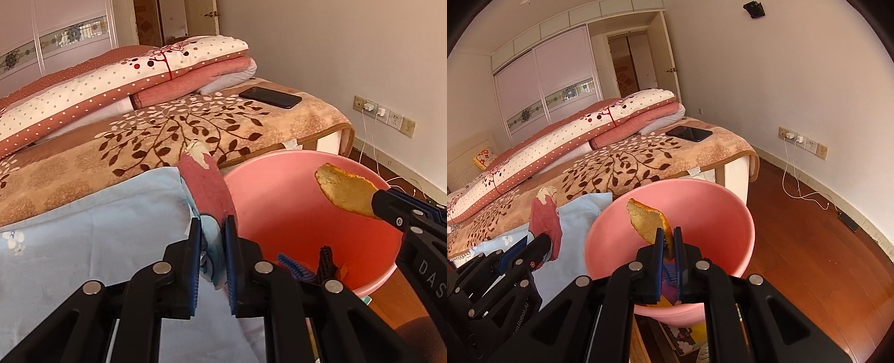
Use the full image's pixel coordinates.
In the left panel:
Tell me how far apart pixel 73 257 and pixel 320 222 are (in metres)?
0.347

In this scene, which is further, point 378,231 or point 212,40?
point 212,40

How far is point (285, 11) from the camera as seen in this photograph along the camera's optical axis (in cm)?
129.9

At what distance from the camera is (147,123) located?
46.0 cm

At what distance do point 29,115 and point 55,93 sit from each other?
9.0cm

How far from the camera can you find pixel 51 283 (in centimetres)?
19.3

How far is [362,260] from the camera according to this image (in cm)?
26.3

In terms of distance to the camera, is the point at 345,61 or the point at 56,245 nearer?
the point at 56,245

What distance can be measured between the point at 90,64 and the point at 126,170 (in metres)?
1.296

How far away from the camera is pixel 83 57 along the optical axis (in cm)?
182.3

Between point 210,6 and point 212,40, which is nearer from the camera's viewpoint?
point 212,40

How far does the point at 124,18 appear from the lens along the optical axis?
6.993 ft

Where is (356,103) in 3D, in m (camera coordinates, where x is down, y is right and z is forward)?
(-0.441, 0.792, 1.138)

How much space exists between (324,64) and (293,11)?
18.33 inches

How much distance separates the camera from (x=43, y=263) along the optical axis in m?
0.212

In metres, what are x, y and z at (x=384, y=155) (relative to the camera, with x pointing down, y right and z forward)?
(-0.124, 0.909, 1.055)

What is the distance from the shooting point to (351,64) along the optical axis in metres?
1.065
